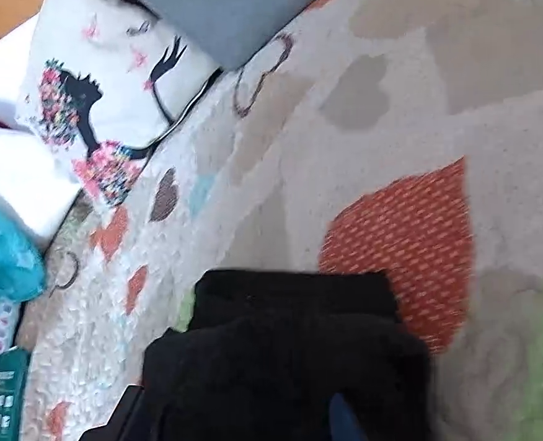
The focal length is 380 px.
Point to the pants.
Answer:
(283,363)

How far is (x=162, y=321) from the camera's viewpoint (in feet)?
1.13

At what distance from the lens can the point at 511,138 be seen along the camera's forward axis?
0.476 ft

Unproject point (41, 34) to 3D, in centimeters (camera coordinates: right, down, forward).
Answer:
(-36.1, -33.0, 49.6)

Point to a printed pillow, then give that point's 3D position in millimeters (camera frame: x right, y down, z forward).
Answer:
(110, 103), at (-226, -178, 502)

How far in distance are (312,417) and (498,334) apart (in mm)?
73

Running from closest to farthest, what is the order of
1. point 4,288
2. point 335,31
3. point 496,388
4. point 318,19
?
point 496,388 < point 335,31 < point 318,19 < point 4,288

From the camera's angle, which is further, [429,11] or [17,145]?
[17,145]

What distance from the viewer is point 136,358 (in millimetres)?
352

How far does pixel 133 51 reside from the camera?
0.47m

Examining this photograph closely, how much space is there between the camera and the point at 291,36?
1.226 feet

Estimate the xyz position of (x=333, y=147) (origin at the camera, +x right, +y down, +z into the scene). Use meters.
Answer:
(0.039, -0.047, 0.236)

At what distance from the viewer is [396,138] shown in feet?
0.65

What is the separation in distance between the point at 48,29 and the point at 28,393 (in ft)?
1.98

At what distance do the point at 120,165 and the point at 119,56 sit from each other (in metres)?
0.17

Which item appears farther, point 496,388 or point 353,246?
point 353,246

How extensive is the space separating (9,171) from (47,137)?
185 millimetres

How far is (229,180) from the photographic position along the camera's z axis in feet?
1.13

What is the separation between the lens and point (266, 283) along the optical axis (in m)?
0.20
